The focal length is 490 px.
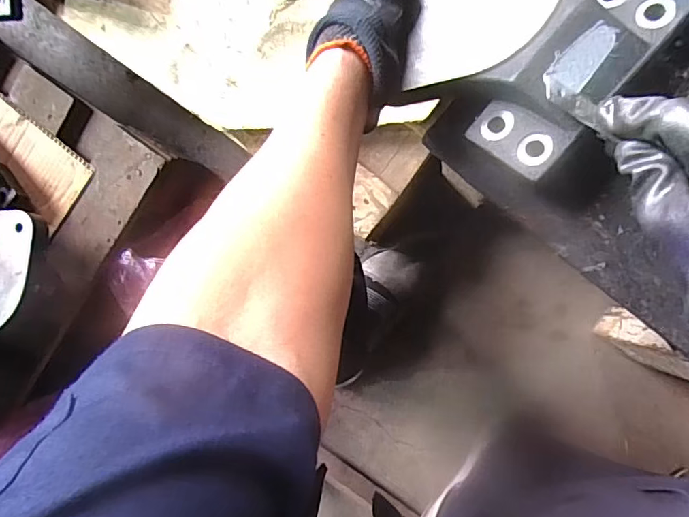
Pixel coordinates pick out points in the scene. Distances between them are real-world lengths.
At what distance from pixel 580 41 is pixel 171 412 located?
0.315m

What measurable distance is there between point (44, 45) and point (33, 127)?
0.187 meters

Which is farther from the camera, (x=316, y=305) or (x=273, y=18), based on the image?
(x=273, y=18)

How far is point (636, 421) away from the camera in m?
0.615

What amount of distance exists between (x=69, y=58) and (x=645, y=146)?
69.0cm

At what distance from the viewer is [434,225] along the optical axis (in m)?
0.641

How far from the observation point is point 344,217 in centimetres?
23.9

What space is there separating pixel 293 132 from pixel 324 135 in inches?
0.66

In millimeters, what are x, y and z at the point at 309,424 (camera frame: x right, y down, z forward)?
(-12, 58, 168)

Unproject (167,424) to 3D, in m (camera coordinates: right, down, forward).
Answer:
(-0.050, 0.046, 0.135)

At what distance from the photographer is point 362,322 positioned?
1.914ft

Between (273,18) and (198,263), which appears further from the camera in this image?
(273,18)

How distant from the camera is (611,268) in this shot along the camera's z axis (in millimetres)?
349

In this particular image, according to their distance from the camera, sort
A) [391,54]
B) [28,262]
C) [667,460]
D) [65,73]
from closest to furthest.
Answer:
1. [391,54]
2. [28,262]
3. [667,460]
4. [65,73]

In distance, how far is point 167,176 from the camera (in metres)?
0.594

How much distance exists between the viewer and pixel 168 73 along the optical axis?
52.0 centimetres

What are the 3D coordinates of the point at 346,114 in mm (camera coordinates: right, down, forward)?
(1, -81, 278)

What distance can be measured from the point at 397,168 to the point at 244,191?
1.137 ft

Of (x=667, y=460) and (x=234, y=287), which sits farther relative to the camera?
(x=667, y=460)

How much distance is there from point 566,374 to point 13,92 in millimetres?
756

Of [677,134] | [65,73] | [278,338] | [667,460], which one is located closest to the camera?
[278,338]

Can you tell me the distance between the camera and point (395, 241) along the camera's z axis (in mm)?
636

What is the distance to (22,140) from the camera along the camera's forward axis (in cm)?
55.2
